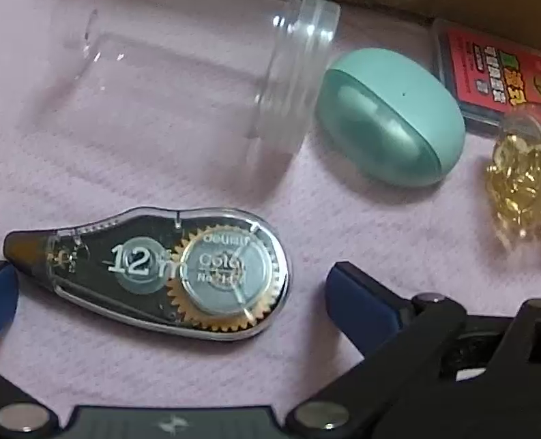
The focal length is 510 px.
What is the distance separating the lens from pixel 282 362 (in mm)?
149

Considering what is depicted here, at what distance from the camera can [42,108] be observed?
0.170 metres

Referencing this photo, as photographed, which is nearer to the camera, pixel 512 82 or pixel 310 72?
pixel 310 72

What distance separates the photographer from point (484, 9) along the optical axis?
20.6 centimetres

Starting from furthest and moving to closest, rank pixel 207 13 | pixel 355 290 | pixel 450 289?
pixel 207 13, pixel 450 289, pixel 355 290

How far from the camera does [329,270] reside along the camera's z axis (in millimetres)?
150

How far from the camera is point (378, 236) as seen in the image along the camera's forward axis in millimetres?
172

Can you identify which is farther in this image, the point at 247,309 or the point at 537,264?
the point at 537,264

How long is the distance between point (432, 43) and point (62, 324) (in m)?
0.192

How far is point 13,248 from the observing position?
138 mm

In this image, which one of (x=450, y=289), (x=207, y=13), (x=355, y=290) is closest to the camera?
(x=355, y=290)

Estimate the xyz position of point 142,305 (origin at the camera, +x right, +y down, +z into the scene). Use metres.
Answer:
(-0.035, 0.025, 0.137)

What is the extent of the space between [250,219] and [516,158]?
0.354ft

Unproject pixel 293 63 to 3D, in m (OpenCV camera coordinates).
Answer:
(0.008, -0.046, 0.146)

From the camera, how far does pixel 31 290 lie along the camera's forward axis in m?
0.143

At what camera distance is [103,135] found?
170 mm

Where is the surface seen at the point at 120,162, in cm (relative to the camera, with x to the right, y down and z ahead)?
(-5.1, -1.9, 16.8)

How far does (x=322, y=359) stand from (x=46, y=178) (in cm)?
10.8

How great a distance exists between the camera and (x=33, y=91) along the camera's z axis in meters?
0.173

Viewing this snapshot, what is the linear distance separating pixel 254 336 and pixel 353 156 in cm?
7.1

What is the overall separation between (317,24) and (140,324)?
10.2 centimetres

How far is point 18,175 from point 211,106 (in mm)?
74

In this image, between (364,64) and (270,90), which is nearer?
(270,90)
